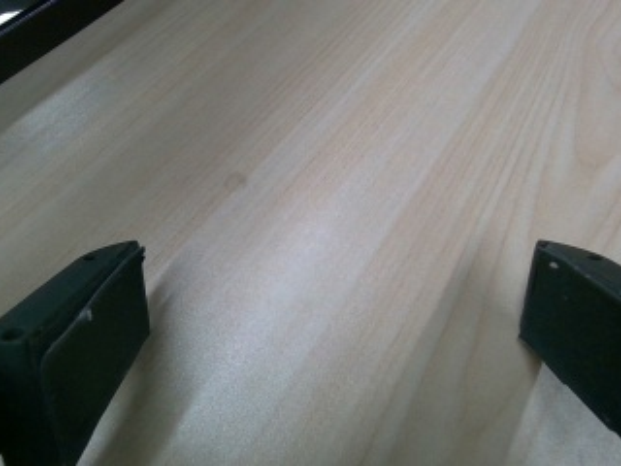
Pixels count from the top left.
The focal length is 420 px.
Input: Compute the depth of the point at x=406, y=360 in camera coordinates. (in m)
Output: 0.097
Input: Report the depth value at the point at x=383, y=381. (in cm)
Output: 9.5
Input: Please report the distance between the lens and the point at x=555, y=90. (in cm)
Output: 14.0
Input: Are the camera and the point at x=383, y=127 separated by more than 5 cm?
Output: yes
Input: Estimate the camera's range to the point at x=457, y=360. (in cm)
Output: 9.8
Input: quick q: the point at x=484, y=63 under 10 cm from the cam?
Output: no
